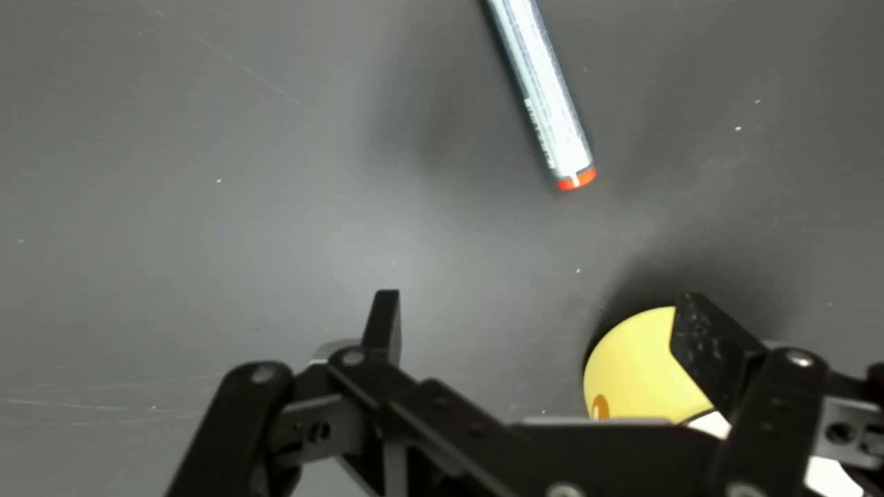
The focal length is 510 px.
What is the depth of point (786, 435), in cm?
8.4
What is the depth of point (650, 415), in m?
0.210
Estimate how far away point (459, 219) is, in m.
0.250
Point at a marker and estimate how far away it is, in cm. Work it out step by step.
Location: (520, 28)
Endpoints: (522, 97), (564, 82)
Apparent size = √((564 − 522)² + (97 − 82)²) = 45 px
Actual size ≈ 1.8 cm
Distance = focal length × actual size / apparent size = 510 × 1.8 / 45 = 20.4 cm
